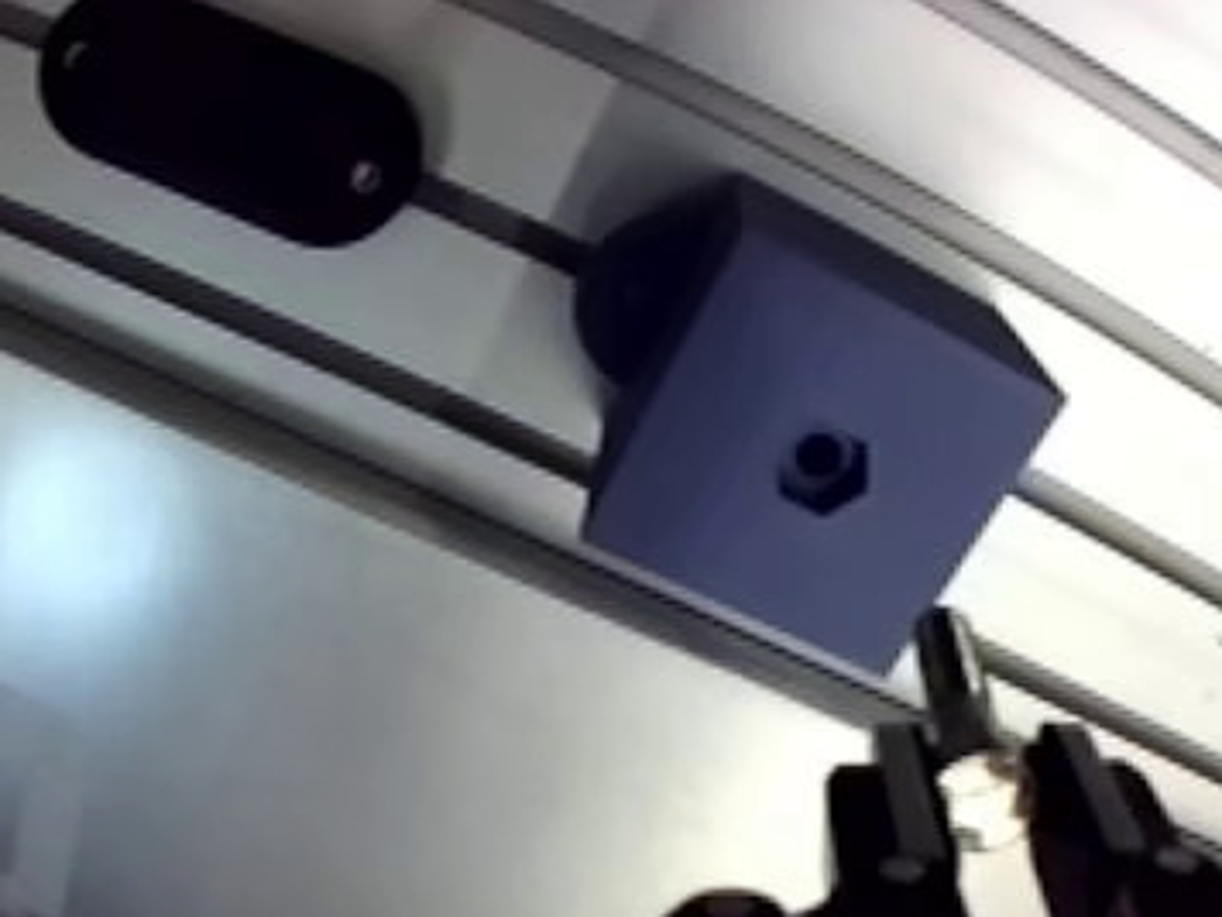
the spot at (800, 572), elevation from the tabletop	64 mm
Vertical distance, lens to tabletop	312 mm
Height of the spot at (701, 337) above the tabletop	64 mm
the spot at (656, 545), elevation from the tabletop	64 mm
